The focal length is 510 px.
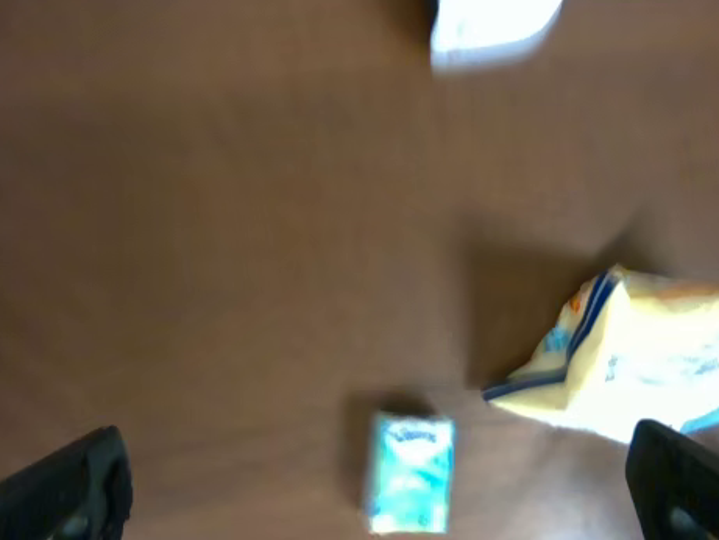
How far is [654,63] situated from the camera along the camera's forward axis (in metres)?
0.388

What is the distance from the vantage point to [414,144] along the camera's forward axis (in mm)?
364

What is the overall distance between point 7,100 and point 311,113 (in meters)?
0.194

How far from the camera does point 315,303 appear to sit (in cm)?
35.2

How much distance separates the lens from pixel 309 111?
13.99 inches

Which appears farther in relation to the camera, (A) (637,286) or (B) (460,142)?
(B) (460,142)

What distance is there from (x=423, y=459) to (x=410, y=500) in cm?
2.8

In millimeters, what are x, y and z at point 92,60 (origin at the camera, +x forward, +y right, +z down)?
(339, -175, -138)

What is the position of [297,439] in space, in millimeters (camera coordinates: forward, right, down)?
(348, -42, 116)

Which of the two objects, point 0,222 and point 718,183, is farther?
point 718,183

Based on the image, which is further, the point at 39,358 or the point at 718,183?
the point at 718,183

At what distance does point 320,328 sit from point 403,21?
0.228 m

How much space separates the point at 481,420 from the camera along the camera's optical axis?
363 millimetres

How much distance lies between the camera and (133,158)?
1.118ft

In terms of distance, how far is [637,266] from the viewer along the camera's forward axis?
382mm

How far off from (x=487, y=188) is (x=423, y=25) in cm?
12.7

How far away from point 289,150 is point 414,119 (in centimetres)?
9.2

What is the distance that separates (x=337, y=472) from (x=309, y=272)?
140mm

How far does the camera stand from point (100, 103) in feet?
1.113

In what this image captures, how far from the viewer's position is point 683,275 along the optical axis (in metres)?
0.387

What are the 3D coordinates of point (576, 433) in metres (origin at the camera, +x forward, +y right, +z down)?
(0.371, 0.163, 0.123)
